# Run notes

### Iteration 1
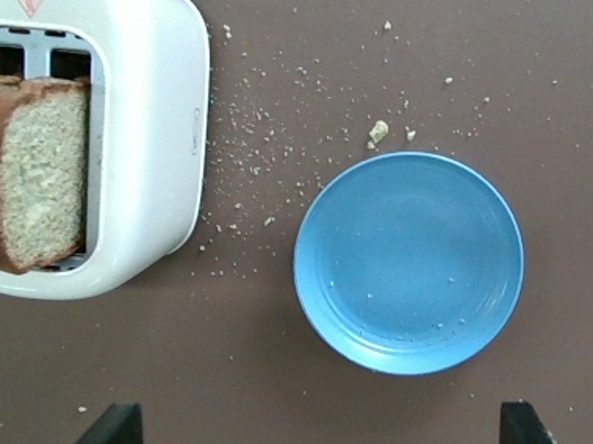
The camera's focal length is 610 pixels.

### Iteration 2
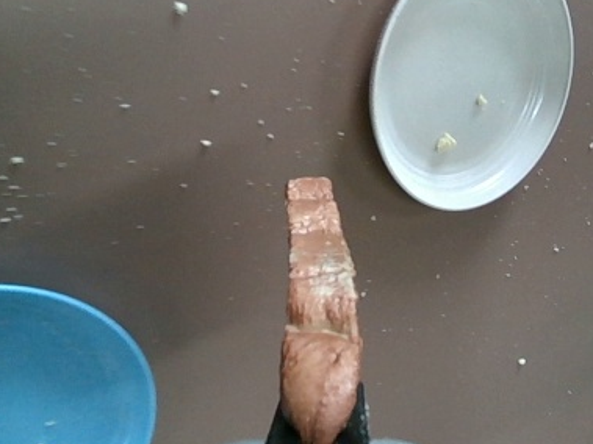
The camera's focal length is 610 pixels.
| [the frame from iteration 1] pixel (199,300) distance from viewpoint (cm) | 57 |
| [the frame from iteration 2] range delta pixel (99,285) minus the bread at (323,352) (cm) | 23 |
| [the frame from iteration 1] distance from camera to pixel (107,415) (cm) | 15 |
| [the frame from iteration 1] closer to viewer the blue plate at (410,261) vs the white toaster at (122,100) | white toaster |
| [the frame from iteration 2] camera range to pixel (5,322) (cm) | 34 |
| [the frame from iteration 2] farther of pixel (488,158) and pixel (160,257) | pixel (488,158) |
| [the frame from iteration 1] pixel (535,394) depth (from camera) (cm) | 55 |
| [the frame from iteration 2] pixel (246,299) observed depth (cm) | 43 |
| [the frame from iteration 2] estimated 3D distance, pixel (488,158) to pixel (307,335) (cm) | 37 |
